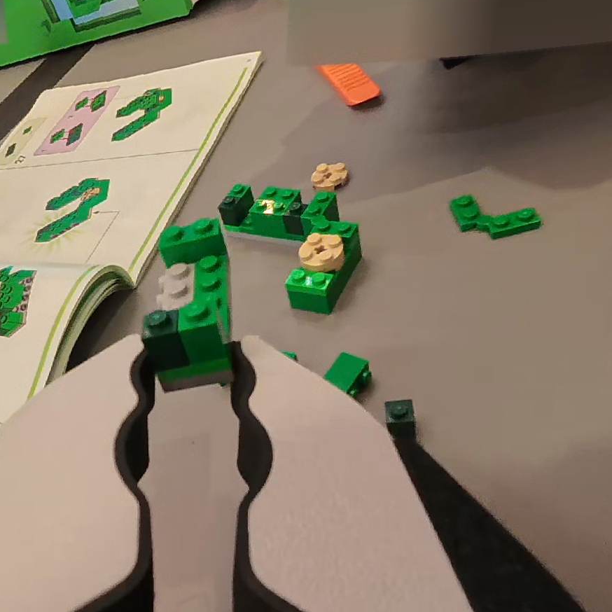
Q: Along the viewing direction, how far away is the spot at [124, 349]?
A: Around 0.114 meters.
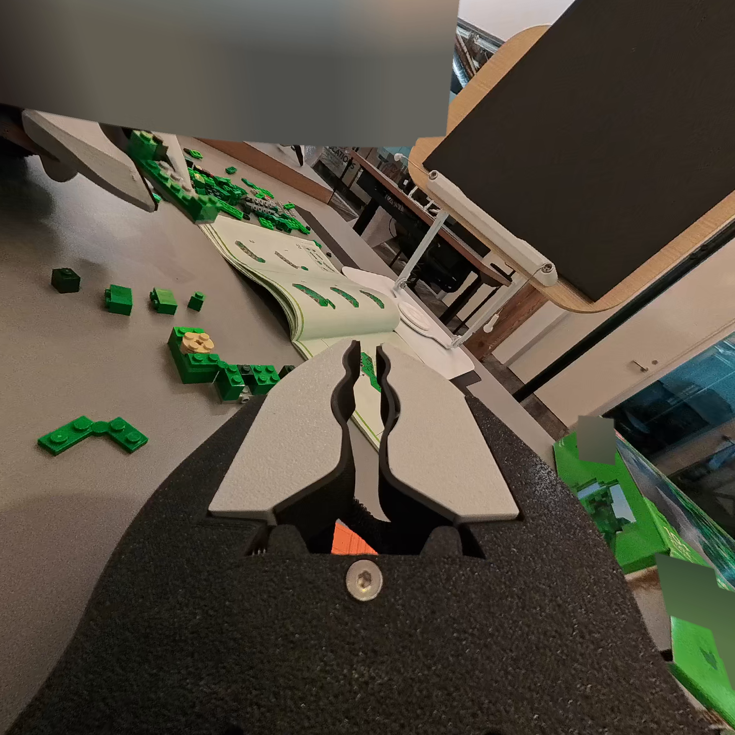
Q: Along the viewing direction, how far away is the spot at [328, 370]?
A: Around 0.105 meters.
